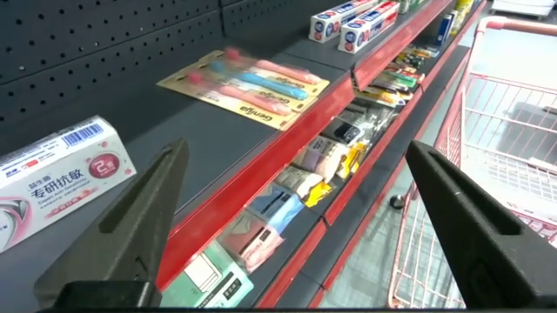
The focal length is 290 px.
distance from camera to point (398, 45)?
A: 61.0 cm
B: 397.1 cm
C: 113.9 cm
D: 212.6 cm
A: 61.0 cm

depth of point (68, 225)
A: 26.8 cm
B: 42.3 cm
A: 26.8 cm

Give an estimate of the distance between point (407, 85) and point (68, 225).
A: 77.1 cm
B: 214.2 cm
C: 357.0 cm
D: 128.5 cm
D: 128.5 cm

